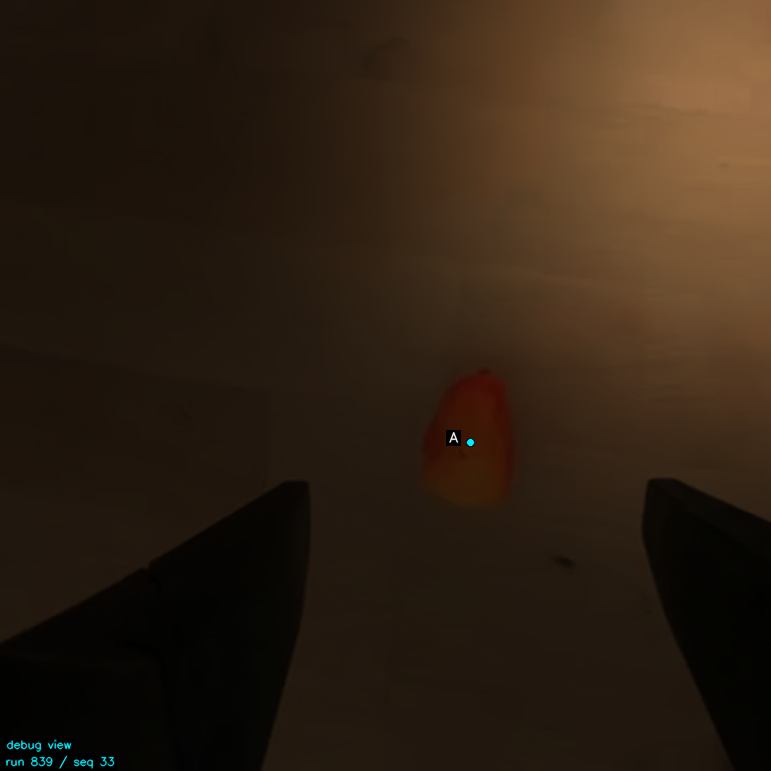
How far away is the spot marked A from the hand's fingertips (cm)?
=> approximately 6.8 centimeters
